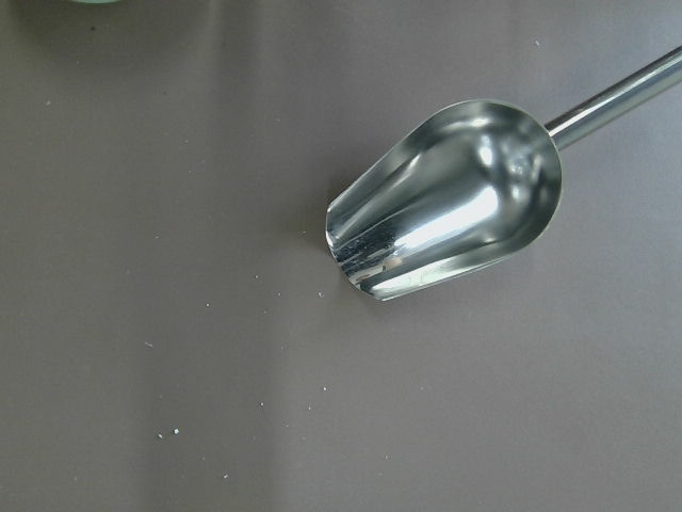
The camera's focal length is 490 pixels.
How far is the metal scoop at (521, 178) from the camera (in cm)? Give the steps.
True size ~ 8.4 cm
Opposite edges: (478, 101), (547, 223)
Size in pixels = sqrt((547 - 478)**2 + (223 - 101)**2) = 140 px
Depth = focal length * true size / size in pixels = 490 * 8.4 / 140 = 29.4 cm
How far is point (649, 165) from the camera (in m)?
0.333
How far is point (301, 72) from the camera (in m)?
0.332
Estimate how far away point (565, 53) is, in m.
0.334
